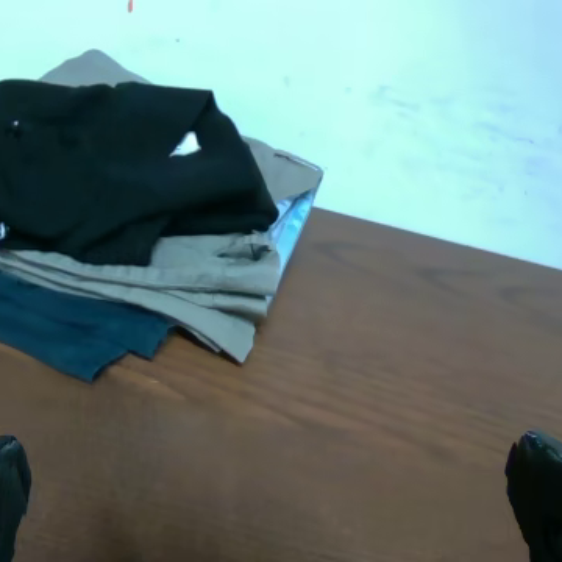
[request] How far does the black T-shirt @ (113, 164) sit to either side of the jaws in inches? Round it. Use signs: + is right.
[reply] -4
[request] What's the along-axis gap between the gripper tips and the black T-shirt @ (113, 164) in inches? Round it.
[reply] 11
